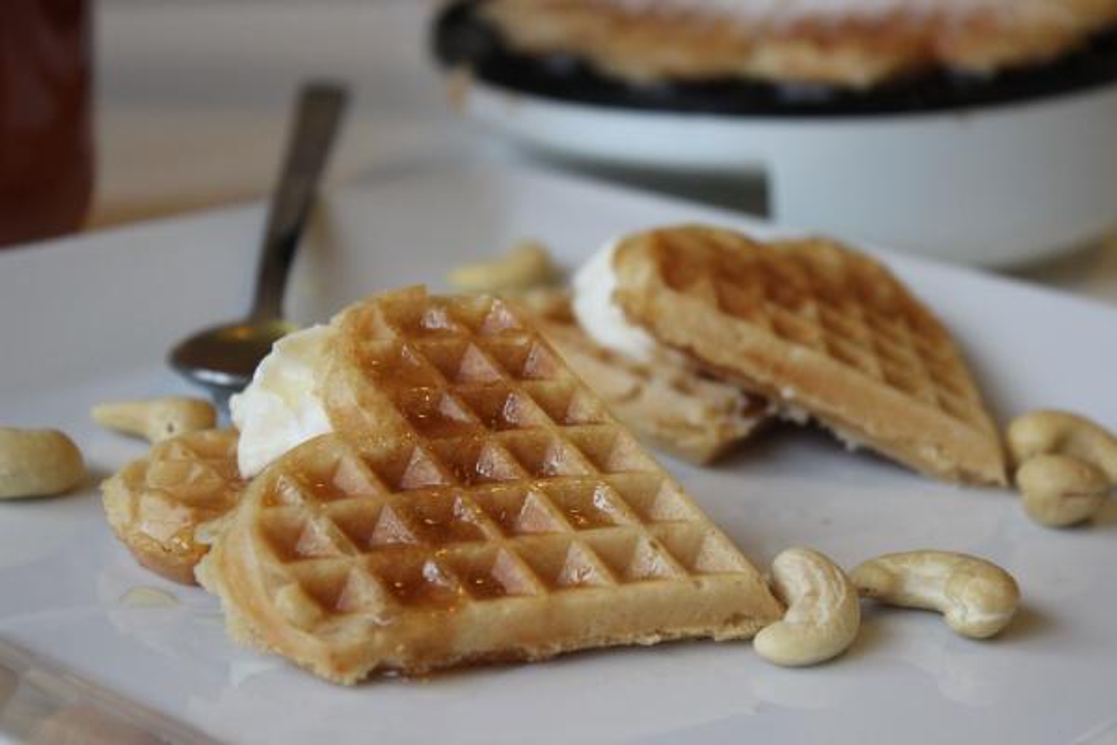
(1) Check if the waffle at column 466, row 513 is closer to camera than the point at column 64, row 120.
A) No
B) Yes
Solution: B
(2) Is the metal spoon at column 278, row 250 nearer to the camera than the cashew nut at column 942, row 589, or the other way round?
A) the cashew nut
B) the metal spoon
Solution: A
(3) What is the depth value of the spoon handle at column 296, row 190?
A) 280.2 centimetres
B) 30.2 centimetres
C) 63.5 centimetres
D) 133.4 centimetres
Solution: C
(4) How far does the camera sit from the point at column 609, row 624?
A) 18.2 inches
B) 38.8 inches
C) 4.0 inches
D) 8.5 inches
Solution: A
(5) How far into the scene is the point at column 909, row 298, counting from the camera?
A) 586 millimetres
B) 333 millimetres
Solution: A
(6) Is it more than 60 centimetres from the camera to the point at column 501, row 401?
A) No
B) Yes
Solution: A
